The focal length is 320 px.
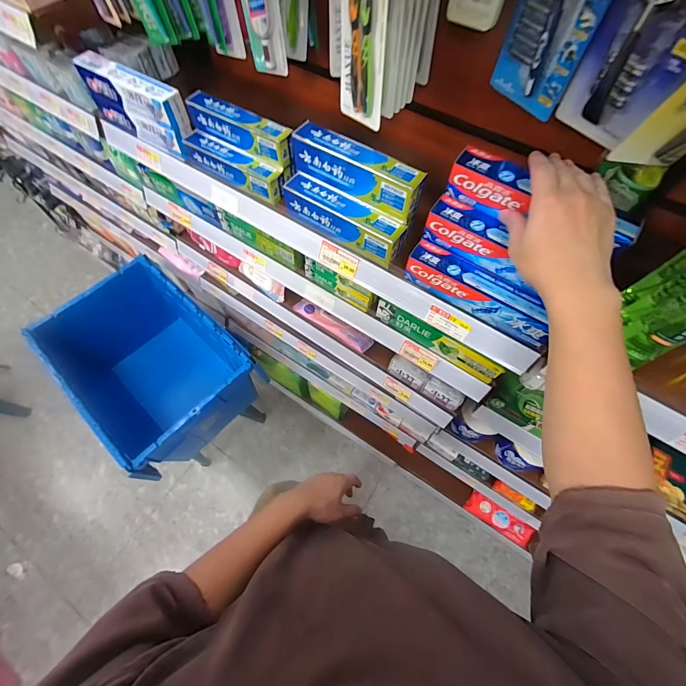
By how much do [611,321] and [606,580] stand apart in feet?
0.713

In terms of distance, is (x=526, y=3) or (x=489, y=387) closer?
(x=526, y=3)

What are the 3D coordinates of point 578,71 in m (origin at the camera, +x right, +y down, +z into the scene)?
(0.261, -0.301, 0.357)

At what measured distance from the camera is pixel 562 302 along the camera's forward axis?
0.303 metres

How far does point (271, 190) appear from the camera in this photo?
511 millimetres

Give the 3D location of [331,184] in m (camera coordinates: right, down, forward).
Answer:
(-0.018, -0.235, 0.475)

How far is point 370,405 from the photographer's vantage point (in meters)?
1.157

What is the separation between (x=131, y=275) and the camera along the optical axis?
1.183 metres

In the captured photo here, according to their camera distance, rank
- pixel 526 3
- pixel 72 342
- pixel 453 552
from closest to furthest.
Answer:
pixel 526 3
pixel 72 342
pixel 453 552

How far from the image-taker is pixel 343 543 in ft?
1.679

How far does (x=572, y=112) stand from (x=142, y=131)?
0.673m

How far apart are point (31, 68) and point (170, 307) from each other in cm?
95.8

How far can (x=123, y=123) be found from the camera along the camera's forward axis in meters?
0.611

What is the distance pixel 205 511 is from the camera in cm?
157.9

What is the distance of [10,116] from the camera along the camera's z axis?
971 millimetres

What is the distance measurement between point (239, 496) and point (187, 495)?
0.832 feet

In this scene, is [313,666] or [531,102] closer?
[313,666]

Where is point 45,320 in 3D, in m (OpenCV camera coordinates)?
(-0.955, -0.071, 1.031)

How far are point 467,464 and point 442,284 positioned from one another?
0.840m

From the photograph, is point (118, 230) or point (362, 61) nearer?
point (362, 61)

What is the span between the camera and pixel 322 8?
0.441 meters

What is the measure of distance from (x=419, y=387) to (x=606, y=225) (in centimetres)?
47.5

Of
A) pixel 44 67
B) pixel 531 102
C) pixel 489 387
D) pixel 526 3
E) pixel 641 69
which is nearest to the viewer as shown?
pixel 641 69
